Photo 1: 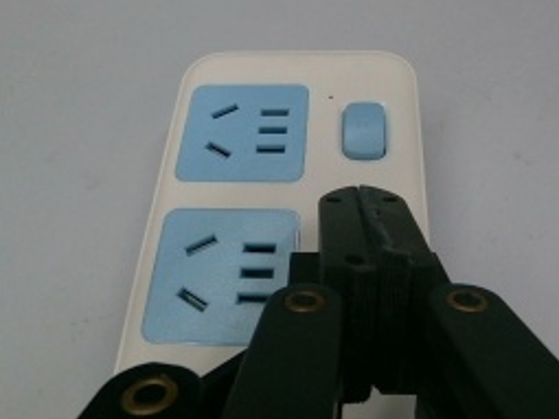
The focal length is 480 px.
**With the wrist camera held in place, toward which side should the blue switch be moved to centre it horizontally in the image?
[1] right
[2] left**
2

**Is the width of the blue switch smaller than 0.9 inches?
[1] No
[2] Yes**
2

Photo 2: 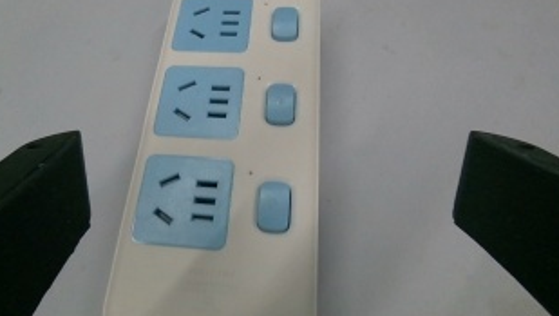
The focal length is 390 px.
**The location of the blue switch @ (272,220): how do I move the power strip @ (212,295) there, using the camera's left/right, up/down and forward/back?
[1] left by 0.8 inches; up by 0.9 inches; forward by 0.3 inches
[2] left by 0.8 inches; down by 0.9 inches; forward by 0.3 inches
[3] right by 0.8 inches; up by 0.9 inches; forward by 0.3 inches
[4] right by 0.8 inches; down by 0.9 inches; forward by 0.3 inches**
3

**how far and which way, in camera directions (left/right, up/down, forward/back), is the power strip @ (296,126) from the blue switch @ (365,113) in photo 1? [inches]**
left by 0.7 inches; down by 0.1 inches; forward by 0.0 inches

